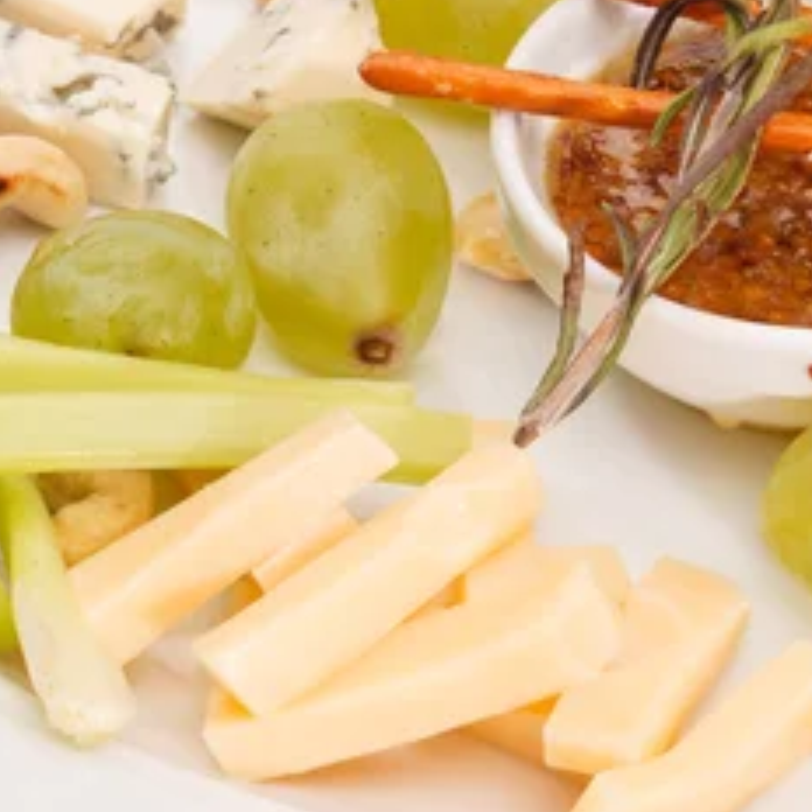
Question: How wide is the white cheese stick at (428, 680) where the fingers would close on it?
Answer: From the image, the width of the white cheese stick at (428, 680) is estimated at 10 mm.

